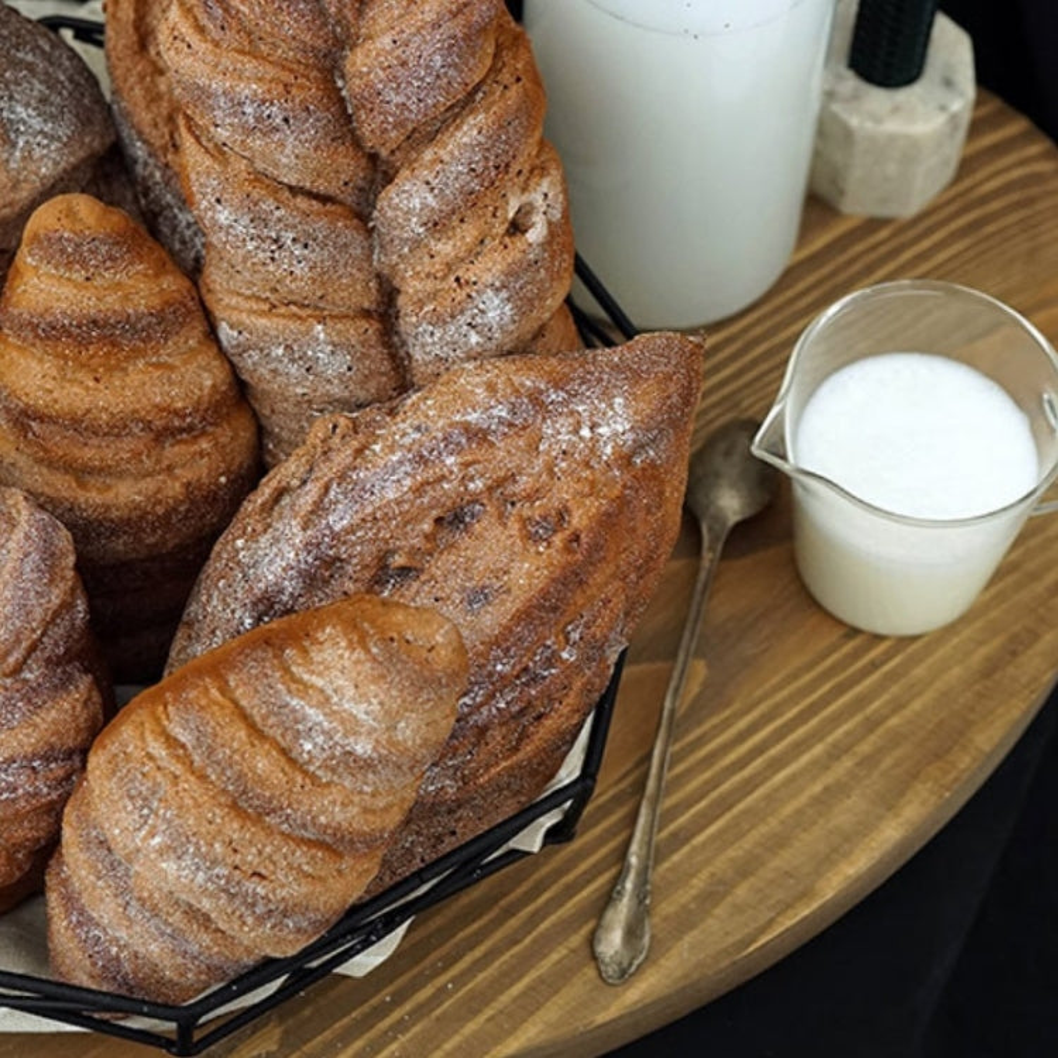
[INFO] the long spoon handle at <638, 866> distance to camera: 64.1 centimetres
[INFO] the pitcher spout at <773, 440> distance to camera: 67.4 centimetres
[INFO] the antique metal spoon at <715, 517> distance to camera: 69.6 centimetres
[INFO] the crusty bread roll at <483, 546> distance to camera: 57.6 centimetres
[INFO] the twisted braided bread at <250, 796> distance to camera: 54.7 centimetres
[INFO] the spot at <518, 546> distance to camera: 57.4 centimetres
